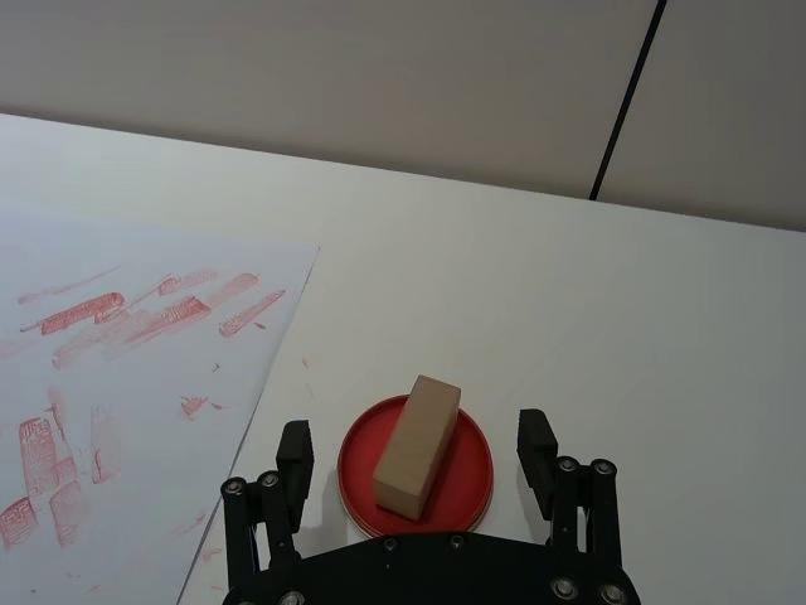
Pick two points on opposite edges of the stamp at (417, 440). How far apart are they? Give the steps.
Real size: about 5.1 cm
Edges: (390, 510), (440, 382)
Apparent size = sqrt((440 - 390)^2 + (510 - 382)^2) = 137 px
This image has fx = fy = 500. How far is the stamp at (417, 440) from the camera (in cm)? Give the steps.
Depth = focal length * real size / apparent size = 500 * 5.1 / 137 = 18.6 cm
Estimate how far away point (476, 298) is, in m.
0.279
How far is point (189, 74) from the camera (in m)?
0.362
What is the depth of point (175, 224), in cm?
30.0
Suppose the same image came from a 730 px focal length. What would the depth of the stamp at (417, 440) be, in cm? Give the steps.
Depth = focal length * real size / apparent size = 730 * 5.1 / 137 = 27.2 cm
